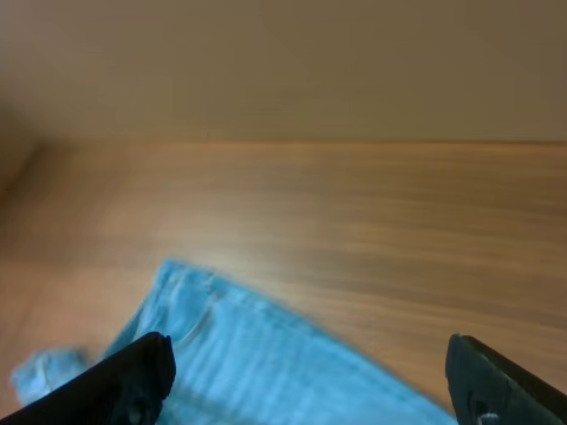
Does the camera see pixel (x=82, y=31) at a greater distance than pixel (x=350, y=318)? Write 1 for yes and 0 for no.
1
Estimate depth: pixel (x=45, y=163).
84.3 cm
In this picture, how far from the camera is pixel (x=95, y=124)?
76.7 cm
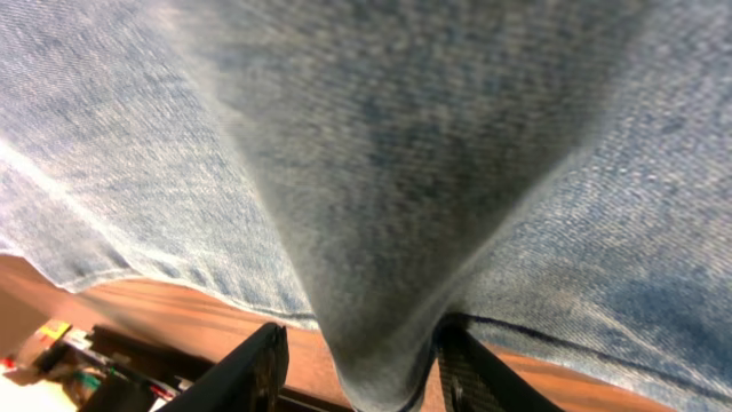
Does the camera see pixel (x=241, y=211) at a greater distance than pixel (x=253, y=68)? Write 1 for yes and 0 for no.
1
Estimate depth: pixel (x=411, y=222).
6.6 cm
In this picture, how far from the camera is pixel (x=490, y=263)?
7.2 cm
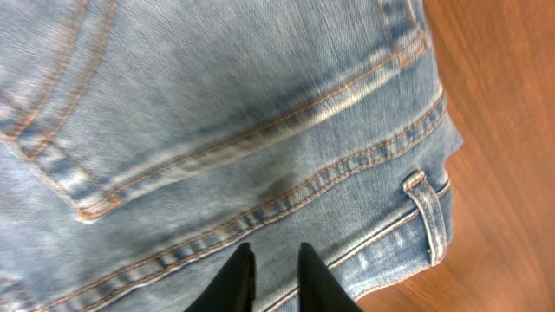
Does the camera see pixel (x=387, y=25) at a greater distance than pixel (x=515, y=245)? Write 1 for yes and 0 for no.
0
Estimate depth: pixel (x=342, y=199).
19.3 cm
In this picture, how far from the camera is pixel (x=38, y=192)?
12.4 cm
